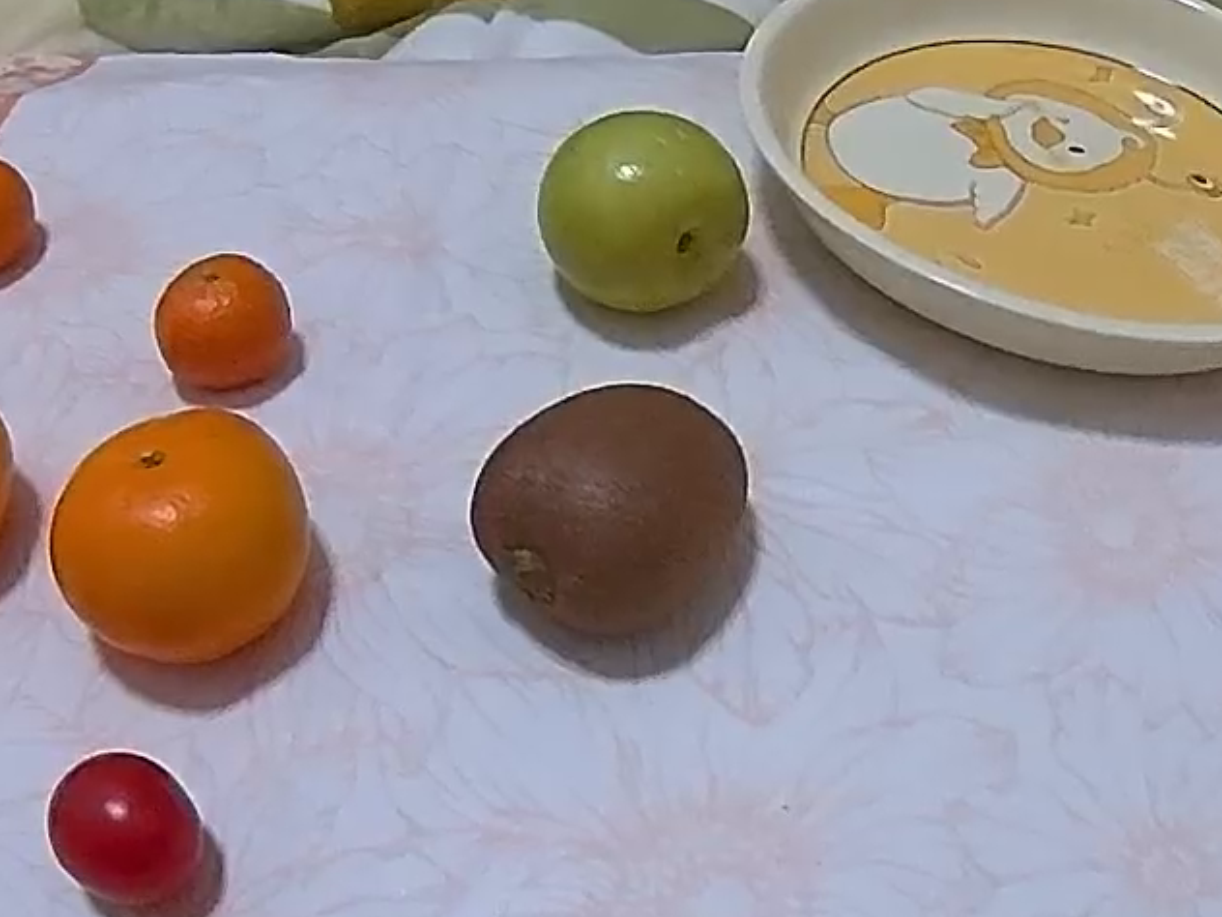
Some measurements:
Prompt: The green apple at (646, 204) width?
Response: 0.054 m

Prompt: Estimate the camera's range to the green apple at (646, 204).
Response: 0.350 m

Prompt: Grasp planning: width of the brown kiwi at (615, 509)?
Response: 0.057 m

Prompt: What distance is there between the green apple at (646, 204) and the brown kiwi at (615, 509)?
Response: 0.098 m

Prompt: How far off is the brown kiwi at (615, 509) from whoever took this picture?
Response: 0.296 m

